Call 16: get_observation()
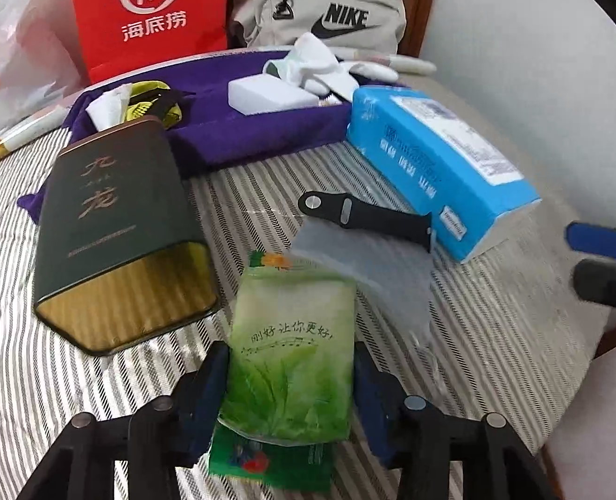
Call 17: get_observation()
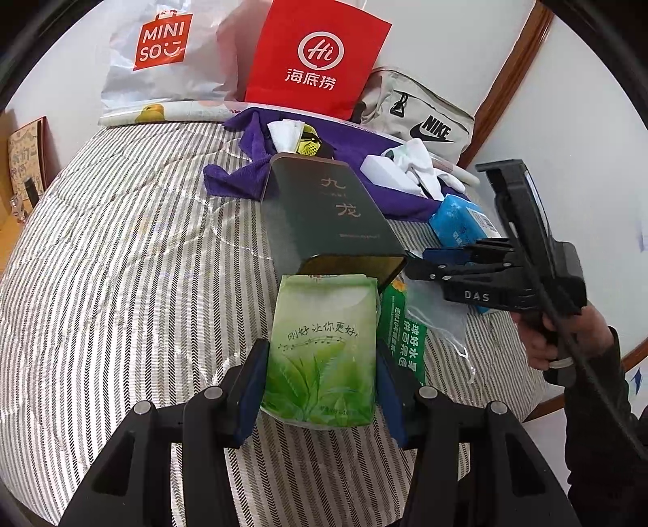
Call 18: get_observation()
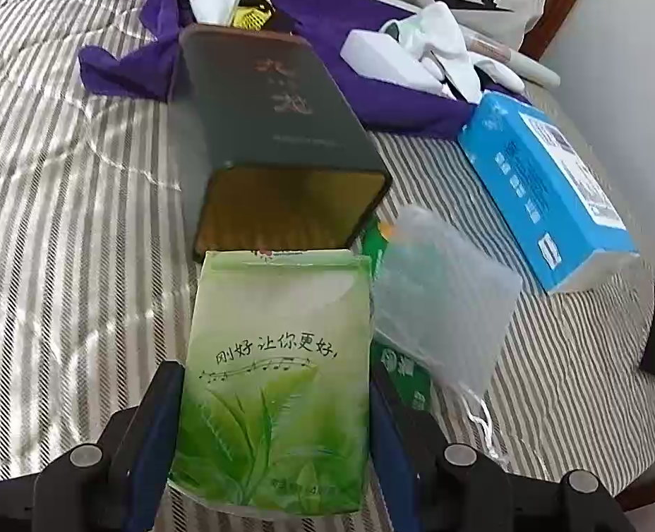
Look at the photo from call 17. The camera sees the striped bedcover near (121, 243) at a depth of 16.0 cm.
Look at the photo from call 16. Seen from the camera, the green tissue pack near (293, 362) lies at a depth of 10.1 cm.
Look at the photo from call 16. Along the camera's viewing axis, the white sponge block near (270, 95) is 22.9 cm out.
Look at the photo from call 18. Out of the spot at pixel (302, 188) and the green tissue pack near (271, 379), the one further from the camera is the spot at pixel (302, 188).
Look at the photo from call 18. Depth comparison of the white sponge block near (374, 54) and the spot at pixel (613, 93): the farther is the spot at pixel (613, 93).
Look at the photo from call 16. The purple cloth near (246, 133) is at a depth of 19.9 cm.
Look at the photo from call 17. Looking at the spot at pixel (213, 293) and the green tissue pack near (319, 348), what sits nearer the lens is the green tissue pack near (319, 348).
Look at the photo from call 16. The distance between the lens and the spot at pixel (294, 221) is 18.9 cm.
